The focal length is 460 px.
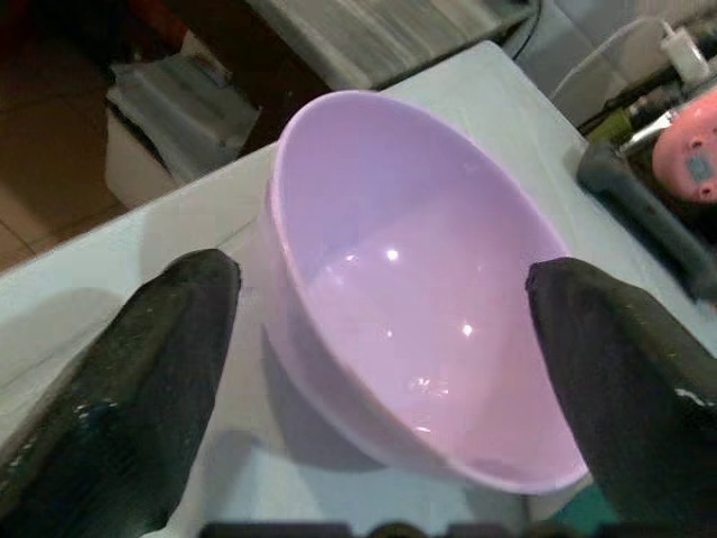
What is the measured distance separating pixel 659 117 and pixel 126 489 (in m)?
0.63

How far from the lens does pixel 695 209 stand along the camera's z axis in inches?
19.10

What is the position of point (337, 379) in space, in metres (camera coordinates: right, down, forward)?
(-0.006, 0.029, 0.113)

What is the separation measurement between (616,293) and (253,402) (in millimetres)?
124

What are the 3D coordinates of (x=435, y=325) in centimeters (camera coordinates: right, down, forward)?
(3.4, 2.9, 21.0)

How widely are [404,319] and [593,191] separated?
354mm

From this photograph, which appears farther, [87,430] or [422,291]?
[422,291]

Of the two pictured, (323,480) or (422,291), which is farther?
(422,291)

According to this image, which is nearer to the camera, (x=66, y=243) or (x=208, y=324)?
(x=208, y=324)

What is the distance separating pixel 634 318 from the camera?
0.07m

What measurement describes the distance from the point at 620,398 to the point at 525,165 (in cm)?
37.9

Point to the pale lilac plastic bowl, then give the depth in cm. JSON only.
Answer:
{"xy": [420, 291], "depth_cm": 21.5}

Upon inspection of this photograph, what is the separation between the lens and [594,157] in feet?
1.51

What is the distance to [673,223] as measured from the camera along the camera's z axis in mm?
456

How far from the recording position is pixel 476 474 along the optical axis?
0.368 ft

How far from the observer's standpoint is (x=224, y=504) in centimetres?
13.9

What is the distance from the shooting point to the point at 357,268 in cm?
21.2

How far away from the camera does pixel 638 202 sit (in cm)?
45.3
